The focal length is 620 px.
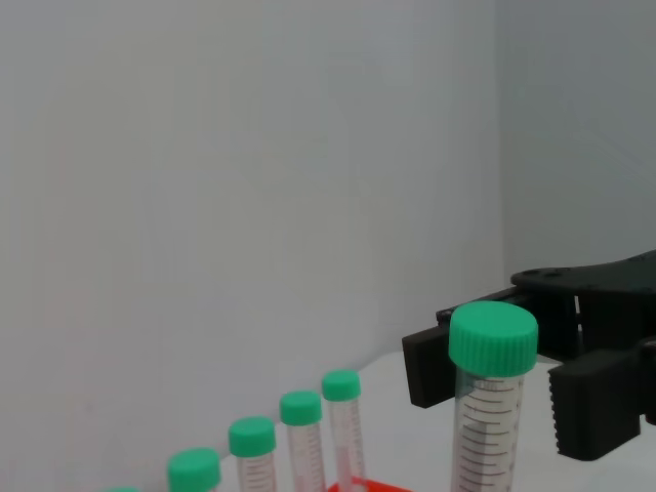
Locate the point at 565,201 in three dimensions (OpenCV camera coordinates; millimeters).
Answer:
(391, -76, 1009)

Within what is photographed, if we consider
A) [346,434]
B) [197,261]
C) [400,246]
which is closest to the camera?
[346,434]

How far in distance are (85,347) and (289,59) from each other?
33.3 centimetres

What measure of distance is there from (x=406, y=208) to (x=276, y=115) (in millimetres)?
266

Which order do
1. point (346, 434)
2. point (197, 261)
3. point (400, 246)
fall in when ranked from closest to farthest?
point (346, 434) → point (197, 261) → point (400, 246)

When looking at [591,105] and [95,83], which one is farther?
[591,105]

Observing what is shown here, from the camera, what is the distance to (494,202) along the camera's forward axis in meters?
1.035

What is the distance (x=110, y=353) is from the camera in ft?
1.496

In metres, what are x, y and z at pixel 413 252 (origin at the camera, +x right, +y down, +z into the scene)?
(0.121, 0.005, 0.815)

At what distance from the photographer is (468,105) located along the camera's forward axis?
94.8 cm

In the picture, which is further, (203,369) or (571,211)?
(571,211)

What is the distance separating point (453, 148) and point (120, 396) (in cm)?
61.5

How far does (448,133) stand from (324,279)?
0.355m

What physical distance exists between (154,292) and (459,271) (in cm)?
55.5

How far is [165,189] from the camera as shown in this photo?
493 millimetres

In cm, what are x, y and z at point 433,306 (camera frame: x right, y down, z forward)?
(15.3, 8.0, 85.6)

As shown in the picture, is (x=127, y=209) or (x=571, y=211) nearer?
(x=127, y=209)

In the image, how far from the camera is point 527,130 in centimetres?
102.7

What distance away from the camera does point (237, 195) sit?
1.820ft

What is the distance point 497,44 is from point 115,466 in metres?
0.877

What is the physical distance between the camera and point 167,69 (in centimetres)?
49.3

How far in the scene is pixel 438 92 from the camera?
0.866 m

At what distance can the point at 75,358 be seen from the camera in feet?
1.426
